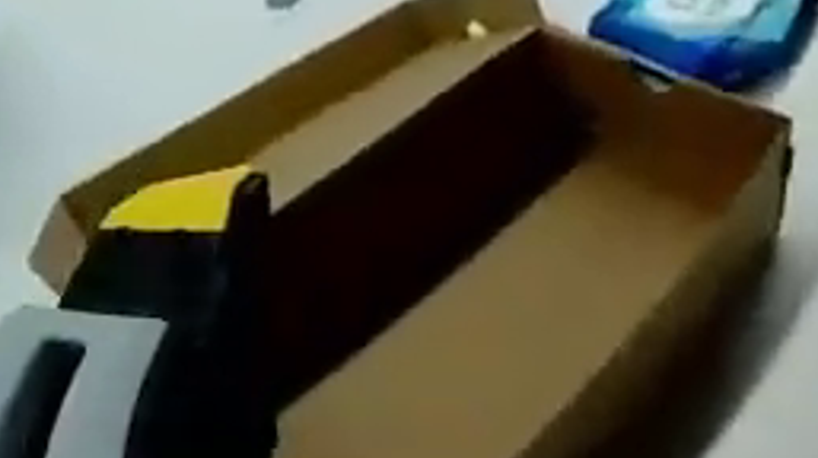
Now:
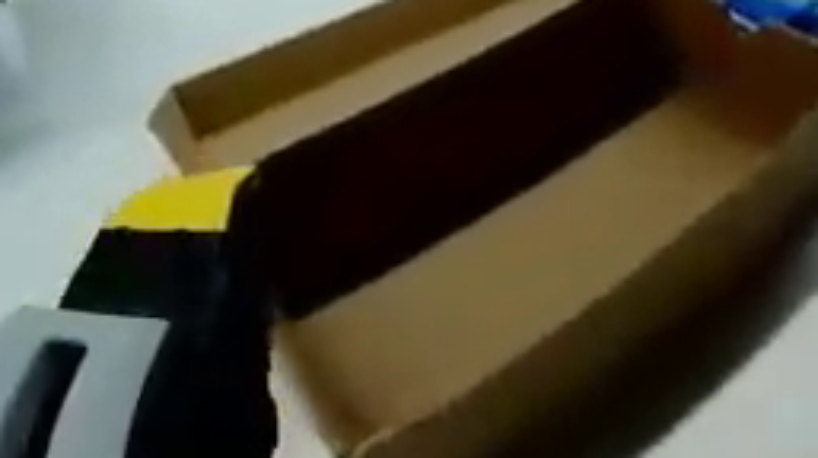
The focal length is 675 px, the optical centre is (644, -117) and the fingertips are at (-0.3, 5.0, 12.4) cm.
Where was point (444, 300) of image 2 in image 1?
[382, 422]
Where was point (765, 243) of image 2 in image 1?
[712, 313]
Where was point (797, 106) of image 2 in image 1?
[732, 174]
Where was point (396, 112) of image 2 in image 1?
[296, 212]
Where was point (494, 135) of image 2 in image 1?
[402, 228]
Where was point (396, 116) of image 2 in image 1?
[296, 214]
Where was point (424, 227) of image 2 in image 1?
[345, 334]
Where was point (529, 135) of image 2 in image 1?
[440, 221]
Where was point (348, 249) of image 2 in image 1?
[272, 369]
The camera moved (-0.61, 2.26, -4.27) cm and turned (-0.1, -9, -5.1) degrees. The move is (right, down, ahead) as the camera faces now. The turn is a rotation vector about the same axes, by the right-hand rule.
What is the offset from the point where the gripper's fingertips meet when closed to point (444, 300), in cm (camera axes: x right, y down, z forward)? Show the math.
In image 1: (382, 422)
Lens distortion: too large to triangulate
Depth by eye: about 28.0 cm
Right of the camera: about -10.0 cm
Down from the camera: about 20.9 cm
From the fingertips = (right, down, depth) - fingertips = (-10.0, 20.9, 28.0) - (-0.3, 5.0, 12.4) = (-9.7, 15.9, 15.6) cm
Would the fingertips close on that exact spot? no
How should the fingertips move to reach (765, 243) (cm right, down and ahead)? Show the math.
In image 1: (712, 313)
Lens distortion: too large to triangulate
Depth by eye: about 29.3 cm
Right of the camera: about 5.9 cm
Down from the camera: about 17.6 cm
From the fingertips = (right, down, depth) - fingertips = (5.9, 17.6, 29.3) - (-0.3, 5.0, 12.4) = (6.2, 12.6, 16.9) cm
Would the fingertips close on that exact spot? no
